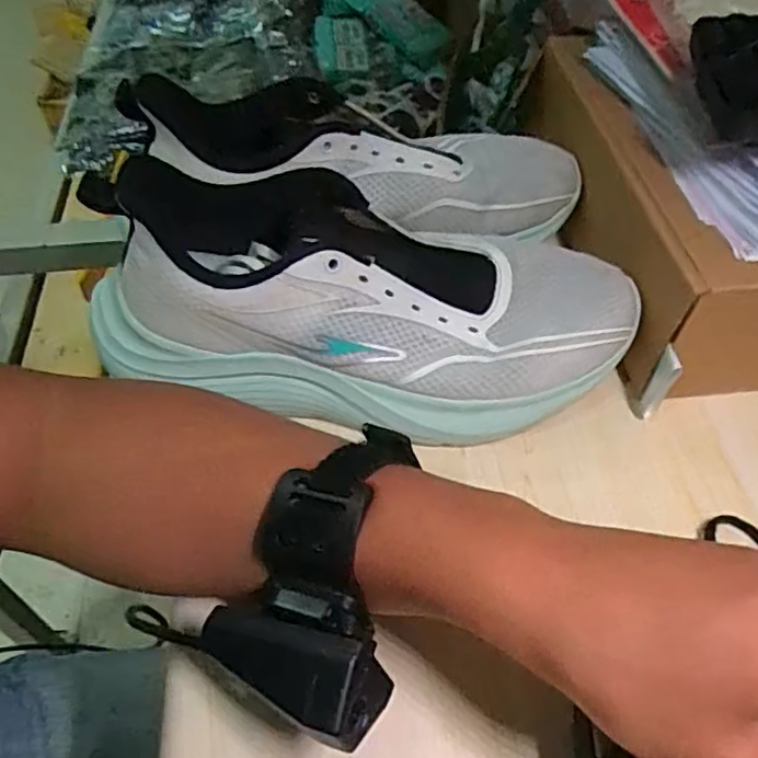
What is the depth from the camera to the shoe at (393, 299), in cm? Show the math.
Opposite edges: (78, 193), (641, 317)
Physical size across the view ≈ 29.1 cm
Size in pixels = √((641 − 78)² + (317 − 193)²) = 576 px
Focal length ≈ 670 px
Depth = focal length × physical size / size in pixels = 670 × 29.1 / 576 = 33.8 cm
